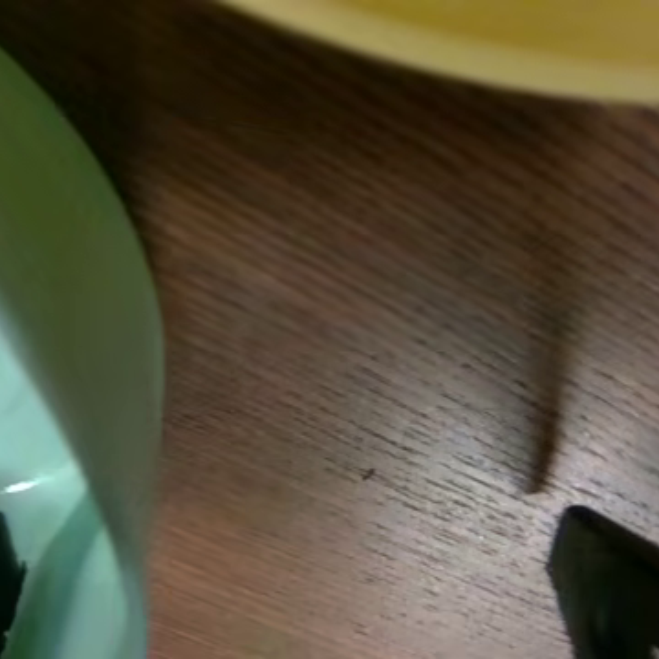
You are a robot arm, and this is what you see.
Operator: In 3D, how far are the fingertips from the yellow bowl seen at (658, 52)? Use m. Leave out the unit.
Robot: 0.084
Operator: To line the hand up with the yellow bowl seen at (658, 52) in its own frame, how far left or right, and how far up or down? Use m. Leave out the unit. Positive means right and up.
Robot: (0.044, 0.071)
